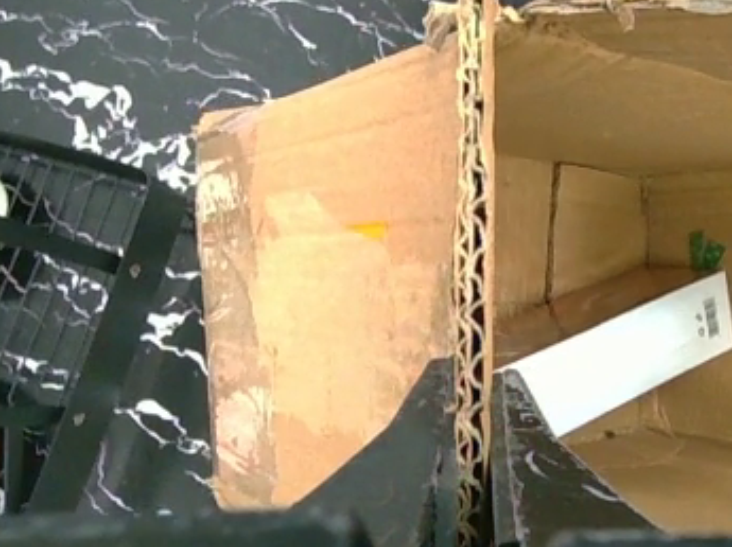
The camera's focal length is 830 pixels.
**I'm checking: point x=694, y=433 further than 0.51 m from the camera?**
No.

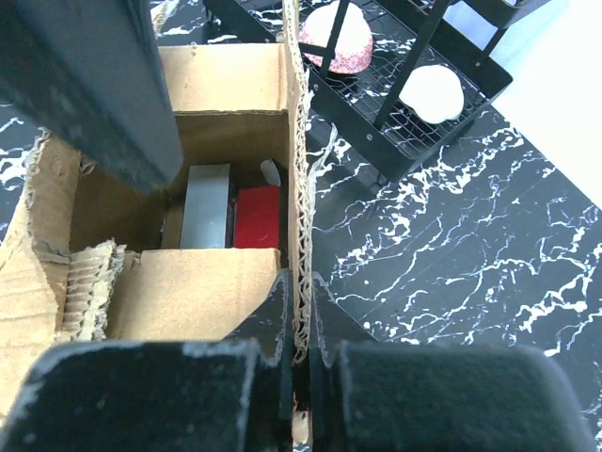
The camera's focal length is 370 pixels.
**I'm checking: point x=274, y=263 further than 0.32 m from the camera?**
No.

